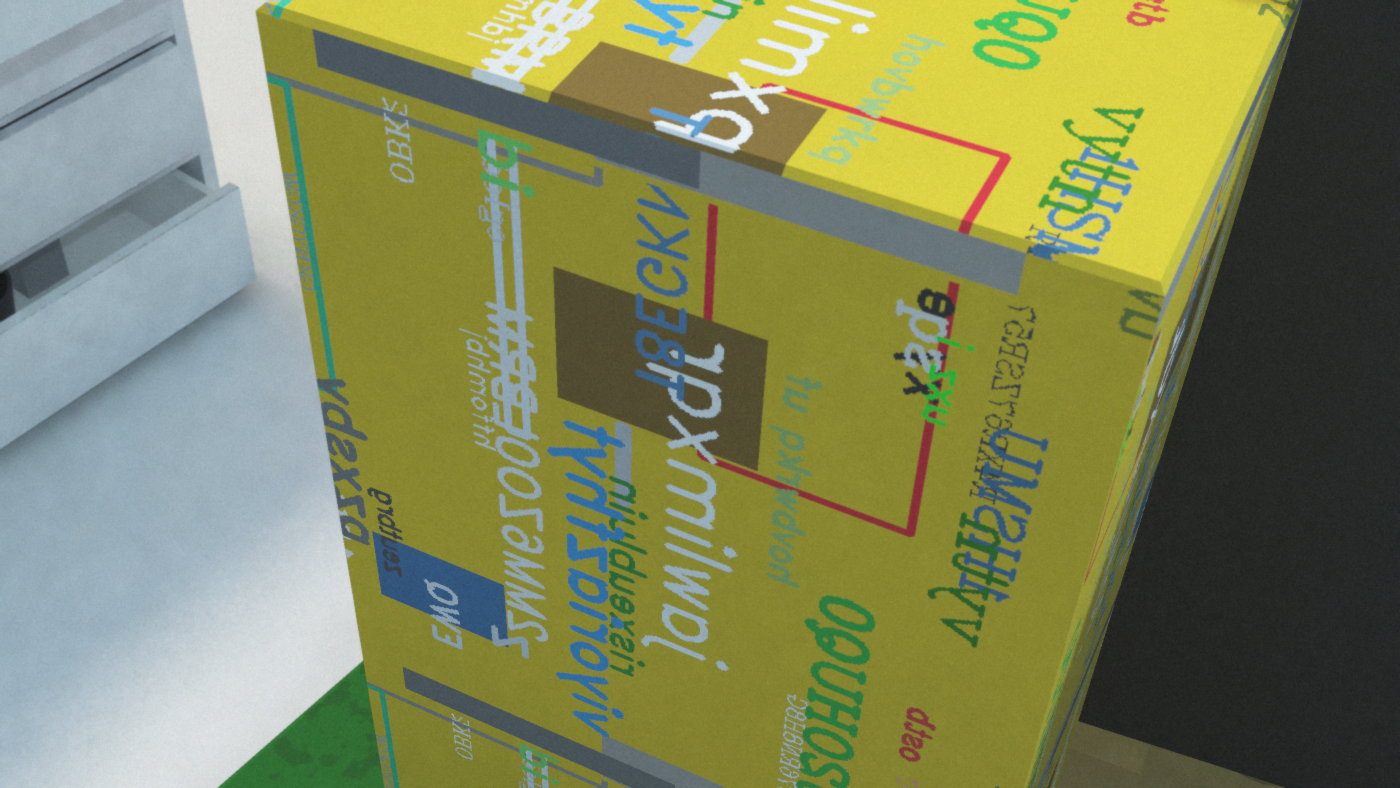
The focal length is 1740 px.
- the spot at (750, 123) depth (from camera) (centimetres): 16.2
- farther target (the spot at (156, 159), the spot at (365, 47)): spot at (156, 159)
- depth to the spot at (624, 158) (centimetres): 16.5
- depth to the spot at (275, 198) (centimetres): 168.4
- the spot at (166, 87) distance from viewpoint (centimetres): 144.6
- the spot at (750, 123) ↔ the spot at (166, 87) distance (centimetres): 137.9
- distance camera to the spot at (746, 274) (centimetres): 16.7
